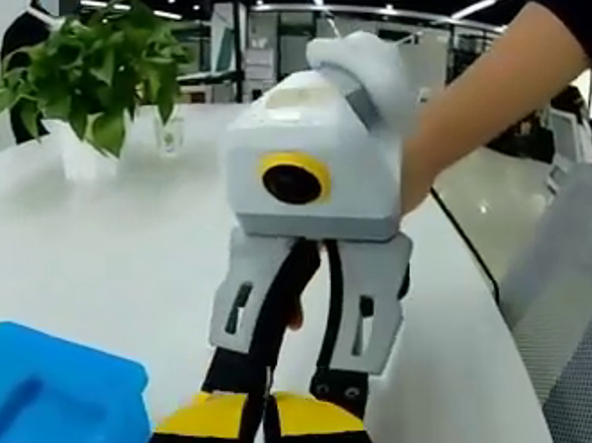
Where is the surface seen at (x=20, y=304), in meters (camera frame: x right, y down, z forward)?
(-0.257, 0.079, 0.280)

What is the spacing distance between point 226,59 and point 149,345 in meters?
1.898

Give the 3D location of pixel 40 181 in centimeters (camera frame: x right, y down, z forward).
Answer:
(-49.9, -8.1, 61.6)

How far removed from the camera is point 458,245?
0.444m

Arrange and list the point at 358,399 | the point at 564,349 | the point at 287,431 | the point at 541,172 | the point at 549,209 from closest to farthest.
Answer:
the point at 287,431, the point at 358,399, the point at 564,349, the point at 549,209, the point at 541,172

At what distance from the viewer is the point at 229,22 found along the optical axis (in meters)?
1.831

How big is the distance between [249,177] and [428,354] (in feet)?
0.695

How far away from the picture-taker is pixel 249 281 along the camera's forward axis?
17.6 cm

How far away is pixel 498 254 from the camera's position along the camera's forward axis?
2234mm

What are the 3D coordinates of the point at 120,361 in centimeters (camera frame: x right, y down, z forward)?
(-9.3, 7.7, 17.8)

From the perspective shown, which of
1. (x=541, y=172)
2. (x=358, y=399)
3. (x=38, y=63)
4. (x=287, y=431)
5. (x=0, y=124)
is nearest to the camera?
(x=287, y=431)

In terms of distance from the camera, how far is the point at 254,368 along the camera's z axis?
152mm

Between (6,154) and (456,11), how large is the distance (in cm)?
616.9

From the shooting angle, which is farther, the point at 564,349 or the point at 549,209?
the point at 549,209

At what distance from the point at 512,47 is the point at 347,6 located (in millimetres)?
5771

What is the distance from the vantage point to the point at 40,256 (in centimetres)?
36.4

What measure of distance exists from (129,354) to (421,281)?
10.98 inches

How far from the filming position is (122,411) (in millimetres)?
157

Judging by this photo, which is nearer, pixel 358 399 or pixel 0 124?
pixel 358 399

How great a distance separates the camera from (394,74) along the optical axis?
0.137 meters

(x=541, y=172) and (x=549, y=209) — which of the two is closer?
(x=549, y=209)

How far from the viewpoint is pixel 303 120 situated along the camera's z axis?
128 millimetres

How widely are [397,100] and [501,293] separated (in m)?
0.293
